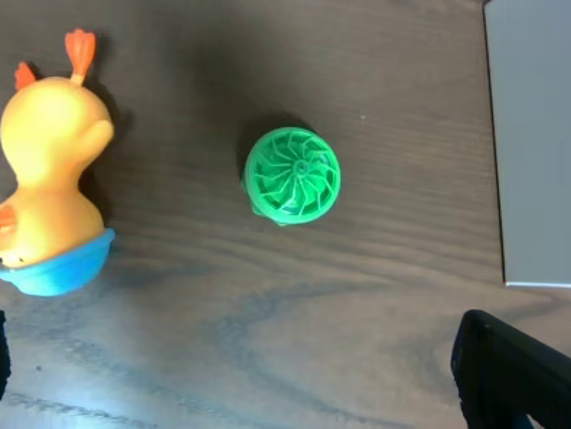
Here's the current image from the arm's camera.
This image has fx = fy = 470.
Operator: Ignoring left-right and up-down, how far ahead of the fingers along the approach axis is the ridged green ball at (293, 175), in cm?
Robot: The ridged green ball at (293, 175): 14.6 centimetres.
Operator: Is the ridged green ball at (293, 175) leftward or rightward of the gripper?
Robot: For the ridged green ball at (293, 175), it's right.
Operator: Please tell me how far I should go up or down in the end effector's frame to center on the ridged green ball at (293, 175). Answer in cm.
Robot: Go 3.8 centimetres down.
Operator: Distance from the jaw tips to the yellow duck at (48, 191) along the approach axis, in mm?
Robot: 115 millimetres more.
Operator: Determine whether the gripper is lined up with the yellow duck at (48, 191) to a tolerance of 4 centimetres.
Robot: no
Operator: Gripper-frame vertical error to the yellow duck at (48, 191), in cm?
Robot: You'd move 3.0 centimetres down.
